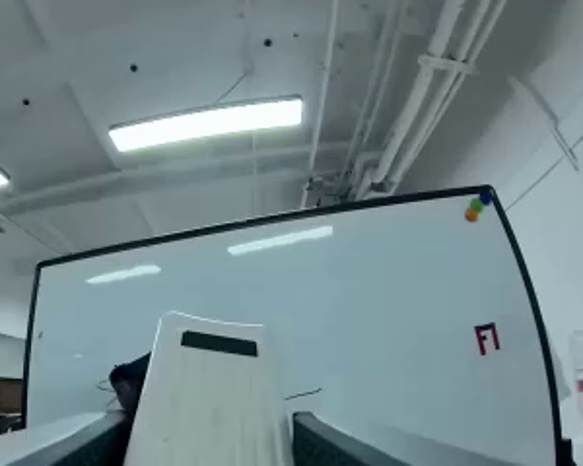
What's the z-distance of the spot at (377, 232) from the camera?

Along the camera's viewing axis, the spot at (377, 232) is 25.6 in out.

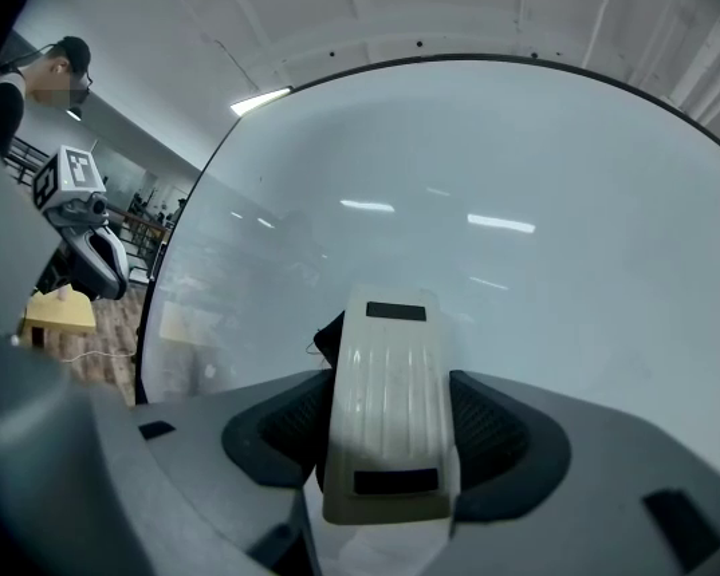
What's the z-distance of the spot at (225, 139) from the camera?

Along the camera's viewing axis, the spot at (225, 139) is 18.9 in out.

